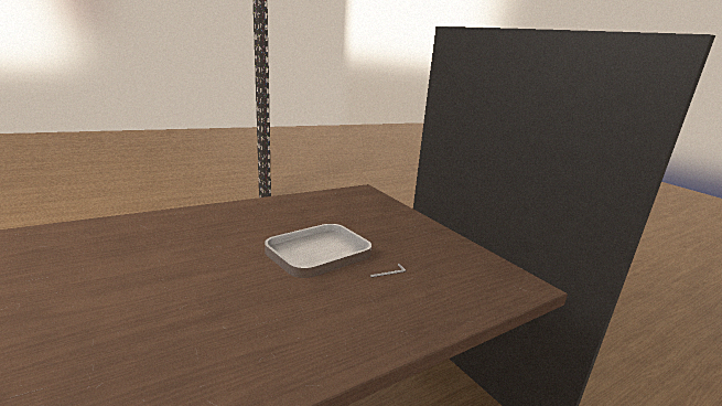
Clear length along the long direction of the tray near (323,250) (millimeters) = 191 mm
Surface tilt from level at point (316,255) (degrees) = 0 degrees
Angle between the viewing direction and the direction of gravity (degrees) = 70 degrees
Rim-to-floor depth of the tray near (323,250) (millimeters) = 17 mm
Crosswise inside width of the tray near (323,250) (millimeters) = 151 mm
